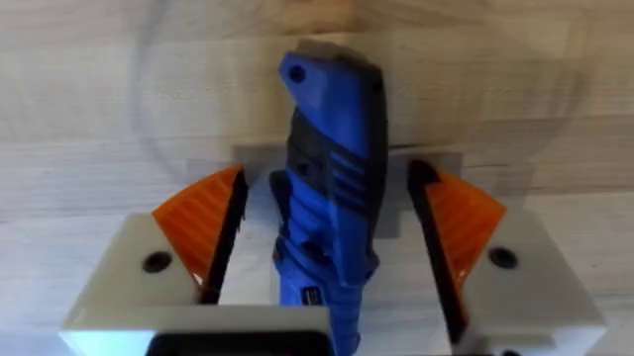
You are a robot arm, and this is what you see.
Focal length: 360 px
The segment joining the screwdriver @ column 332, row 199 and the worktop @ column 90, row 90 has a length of 13.1 centimeters.
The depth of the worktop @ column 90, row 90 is 17.9 centimeters.
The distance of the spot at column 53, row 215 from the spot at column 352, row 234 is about 17.4 centimeters.
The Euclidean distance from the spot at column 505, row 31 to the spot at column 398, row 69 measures 5.0 centimeters.
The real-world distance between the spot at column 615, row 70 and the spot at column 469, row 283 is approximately 14.0 centimeters.
